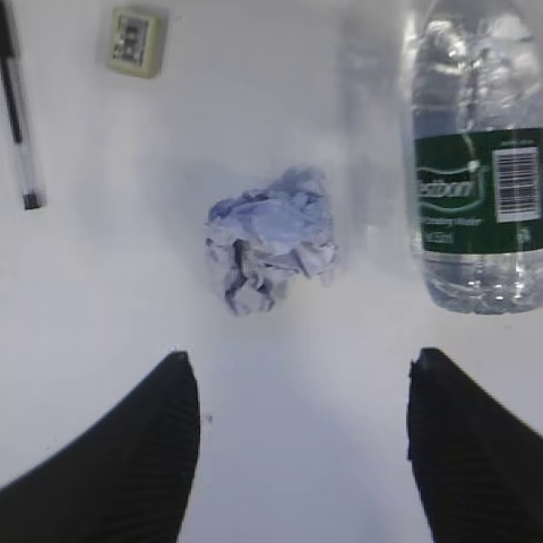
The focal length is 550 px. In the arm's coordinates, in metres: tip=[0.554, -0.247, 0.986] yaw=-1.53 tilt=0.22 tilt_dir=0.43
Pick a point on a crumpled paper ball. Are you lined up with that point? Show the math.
Crumpled paper ball: at (270, 238)
Going straight down, the gripper lands at: (319, 240)
Error right in the picture ≈ -0.021 m
Error up in the picture ≈ 0.004 m
Picture right, in the arm's axes = (cos(yaw), sin(yaw)) = (cos(-1.53), sin(-1.53)) = (0.041, -0.999)
Picture up, in the arm's axes = (-sin(yaw), cos(yaw)) = (0.999, 0.041)
Move = error right × picture right + error up × picture up = -0.021 × (0.041, -0.999) + 0.004 × (0.999, 0.041) = (0.003, 0.021) m
Target = tip + move = (0.554, -0.247) + (0.003, 0.021) = (0.557, -0.226) m
Length of the move = √(0.003² + 0.021²) = 0.021 m
Lined up (within 0.02 m)? 0.021 ≥ 0.02, so no
